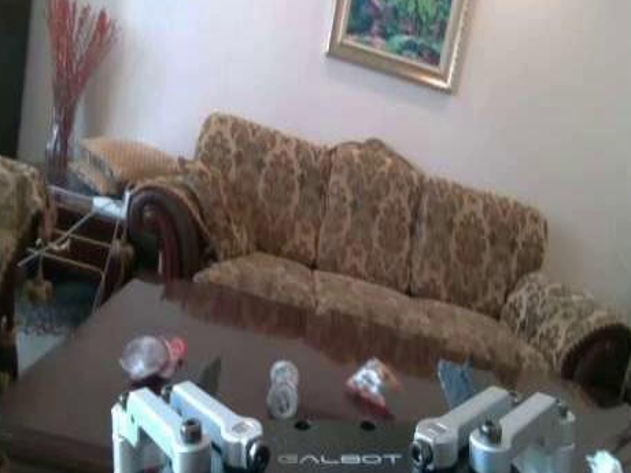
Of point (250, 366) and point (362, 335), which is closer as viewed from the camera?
point (250, 366)

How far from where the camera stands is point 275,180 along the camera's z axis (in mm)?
2506

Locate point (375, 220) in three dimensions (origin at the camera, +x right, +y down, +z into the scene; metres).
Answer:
(0.338, -0.072, 2.557)

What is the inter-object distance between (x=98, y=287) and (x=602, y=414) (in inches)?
79.04

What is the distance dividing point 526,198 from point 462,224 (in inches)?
24.77

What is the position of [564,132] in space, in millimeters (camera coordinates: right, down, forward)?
(1591, -502, 2875)

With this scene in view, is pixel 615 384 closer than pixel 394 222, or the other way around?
pixel 615 384

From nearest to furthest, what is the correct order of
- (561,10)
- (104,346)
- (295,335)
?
(104,346) < (295,335) < (561,10)

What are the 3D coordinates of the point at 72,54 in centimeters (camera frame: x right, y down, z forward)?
(-141.6, -79.5, 251.7)

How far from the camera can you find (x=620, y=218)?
2943mm

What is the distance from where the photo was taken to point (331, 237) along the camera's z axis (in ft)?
8.30

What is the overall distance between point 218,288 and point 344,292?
75.8 cm

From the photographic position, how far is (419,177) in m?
2.65

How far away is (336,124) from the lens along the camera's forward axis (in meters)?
2.82

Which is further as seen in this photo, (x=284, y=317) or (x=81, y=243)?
(x=81, y=243)

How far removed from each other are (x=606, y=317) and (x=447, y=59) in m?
1.43

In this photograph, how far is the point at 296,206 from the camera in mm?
2514

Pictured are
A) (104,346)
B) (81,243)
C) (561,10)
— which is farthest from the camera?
(561,10)

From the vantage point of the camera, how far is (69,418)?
72.7cm

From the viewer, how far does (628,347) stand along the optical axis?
203.5 cm

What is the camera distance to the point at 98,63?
2.65 m

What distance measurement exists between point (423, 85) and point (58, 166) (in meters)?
2.23

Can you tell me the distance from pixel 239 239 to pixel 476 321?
1.25 meters
